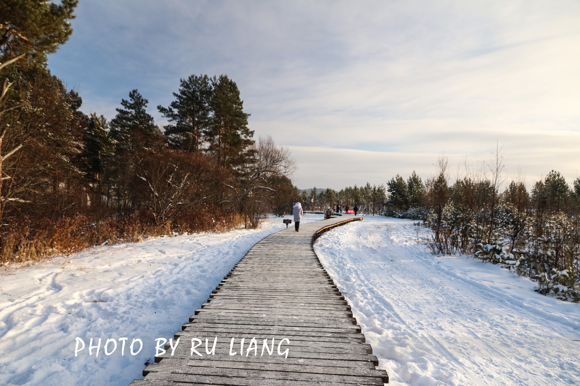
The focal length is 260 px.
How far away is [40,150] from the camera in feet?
30.6

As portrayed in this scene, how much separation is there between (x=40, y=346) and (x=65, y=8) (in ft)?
28.2

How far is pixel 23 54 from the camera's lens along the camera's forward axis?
6461 mm

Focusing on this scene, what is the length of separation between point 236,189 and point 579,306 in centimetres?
1652

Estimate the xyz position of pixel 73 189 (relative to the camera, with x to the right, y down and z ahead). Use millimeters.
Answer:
(-9758, -166, 11547)

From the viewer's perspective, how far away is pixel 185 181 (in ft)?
44.3

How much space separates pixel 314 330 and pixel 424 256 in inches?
324

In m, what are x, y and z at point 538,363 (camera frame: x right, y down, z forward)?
(3.45, 2.37, 3.55)

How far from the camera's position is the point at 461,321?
4816 mm

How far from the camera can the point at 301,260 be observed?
7730 mm

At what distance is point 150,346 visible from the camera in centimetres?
388

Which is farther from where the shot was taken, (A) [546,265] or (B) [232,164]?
(B) [232,164]

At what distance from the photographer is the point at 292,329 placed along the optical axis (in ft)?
11.5

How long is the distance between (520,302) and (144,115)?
30121 mm

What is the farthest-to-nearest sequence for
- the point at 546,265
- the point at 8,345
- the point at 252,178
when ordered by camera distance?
the point at 252,178 > the point at 546,265 > the point at 8,345

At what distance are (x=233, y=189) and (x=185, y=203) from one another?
512cm

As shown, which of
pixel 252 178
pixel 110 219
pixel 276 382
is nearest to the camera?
pixel 276 382

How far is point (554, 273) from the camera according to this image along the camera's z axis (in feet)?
20.3

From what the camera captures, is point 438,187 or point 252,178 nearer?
point 438,187

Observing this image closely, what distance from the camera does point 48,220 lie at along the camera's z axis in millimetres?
8664

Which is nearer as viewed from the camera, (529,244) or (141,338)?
(141,338)

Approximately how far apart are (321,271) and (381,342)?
259cm

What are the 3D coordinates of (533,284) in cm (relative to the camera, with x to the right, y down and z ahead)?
(608, 228, 639)
